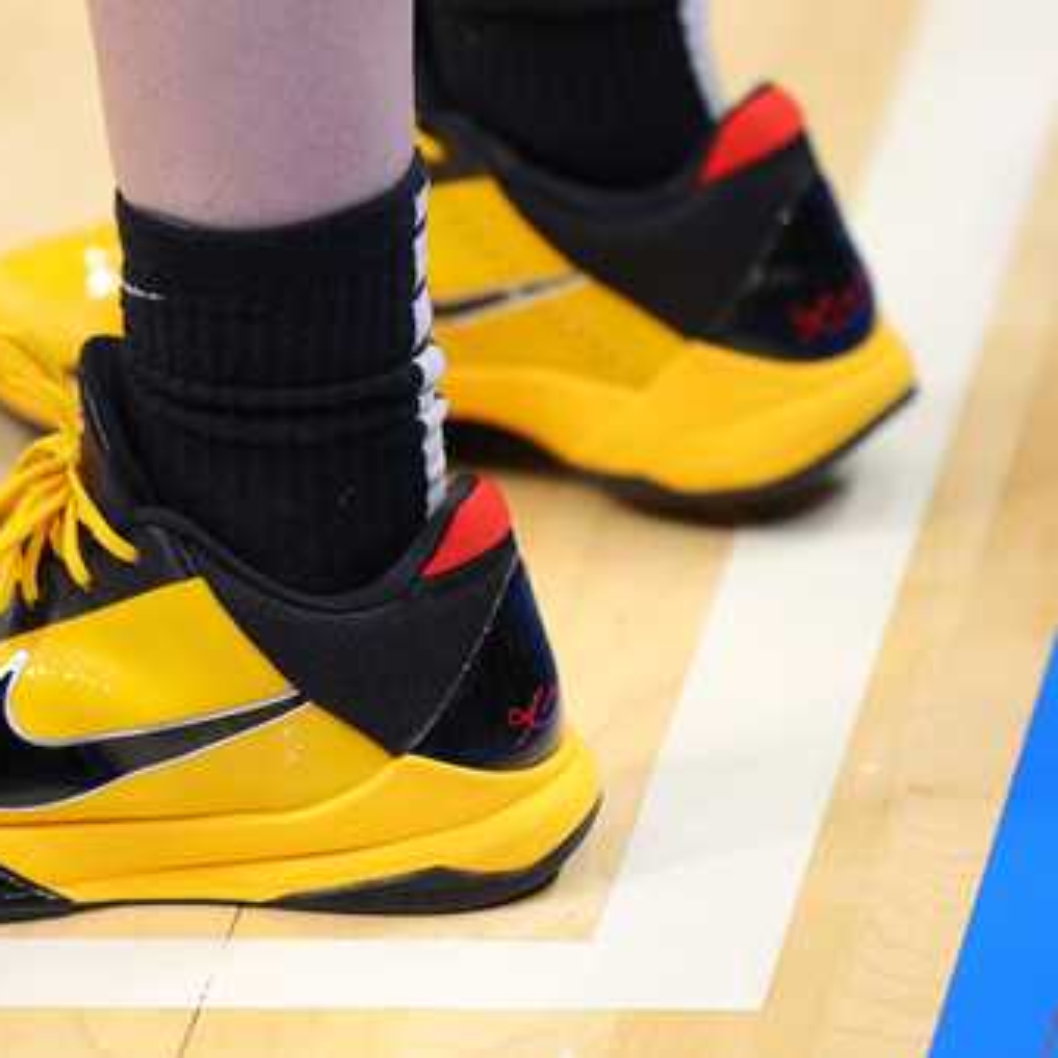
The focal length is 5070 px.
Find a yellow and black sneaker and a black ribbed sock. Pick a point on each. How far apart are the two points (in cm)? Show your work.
Yellow and black sneaker: at (88, 725), depth ≈ 147.2 cm
Black ribbed sock: at (285, 385), depth ≈ 143.4 cm
Gap across the image ≈ 11.3 cm
Depth gap = 147.2 − 143.4 = 3.8 cm
Straight-line distance = √(gap across the image² + depth gap²) = √(11.3² + 3.8²) = 11.9 cm
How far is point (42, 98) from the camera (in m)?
2.002
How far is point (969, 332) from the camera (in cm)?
178.9
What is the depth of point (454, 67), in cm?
167.6
